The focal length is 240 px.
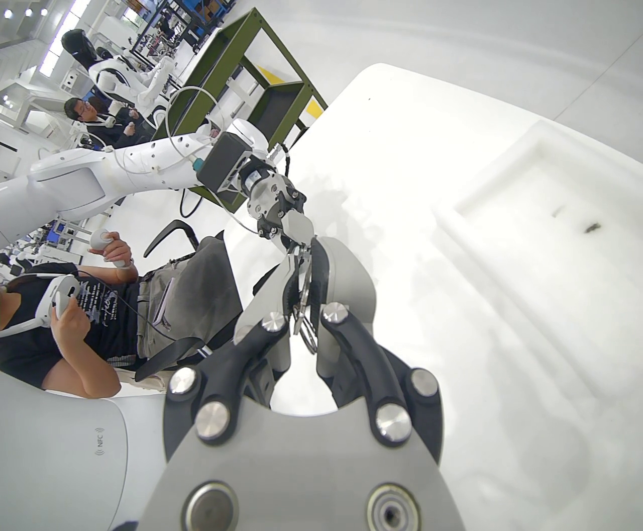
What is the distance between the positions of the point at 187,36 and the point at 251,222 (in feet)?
14.544

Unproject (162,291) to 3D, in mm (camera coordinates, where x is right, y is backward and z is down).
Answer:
(-515, -823, 117)

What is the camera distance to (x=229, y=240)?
674 mm

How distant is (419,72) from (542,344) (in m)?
1.507

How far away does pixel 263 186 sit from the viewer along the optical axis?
0.360m

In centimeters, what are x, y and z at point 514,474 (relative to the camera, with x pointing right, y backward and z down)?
(20.7, -21.4, 22.1)

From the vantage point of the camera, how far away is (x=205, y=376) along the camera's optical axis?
0.073 m

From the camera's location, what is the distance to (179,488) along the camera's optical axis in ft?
0.161

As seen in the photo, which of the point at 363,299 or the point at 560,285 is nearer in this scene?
the point at 363,299

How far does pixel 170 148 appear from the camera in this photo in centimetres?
37.9

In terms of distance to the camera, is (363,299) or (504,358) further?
(504,358)

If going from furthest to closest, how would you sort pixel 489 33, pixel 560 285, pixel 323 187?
pixel 489 33, pixel 323 187, pixel 560 285

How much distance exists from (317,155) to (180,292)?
0.554m

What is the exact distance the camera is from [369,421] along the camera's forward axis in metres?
0.059

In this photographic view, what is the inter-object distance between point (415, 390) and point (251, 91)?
294.8 cm

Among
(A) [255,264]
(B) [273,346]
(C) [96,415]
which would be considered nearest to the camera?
(B) [273,346]

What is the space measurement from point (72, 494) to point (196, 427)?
0.421m

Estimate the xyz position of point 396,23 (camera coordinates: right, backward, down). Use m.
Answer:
(0.572, -1.483, -1.567)

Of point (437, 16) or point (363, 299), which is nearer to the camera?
point (363, 299)

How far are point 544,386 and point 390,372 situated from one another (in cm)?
28.7

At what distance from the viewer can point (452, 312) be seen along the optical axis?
301 millimetres

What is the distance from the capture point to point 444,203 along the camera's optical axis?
306mm

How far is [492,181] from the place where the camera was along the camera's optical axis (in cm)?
28.8
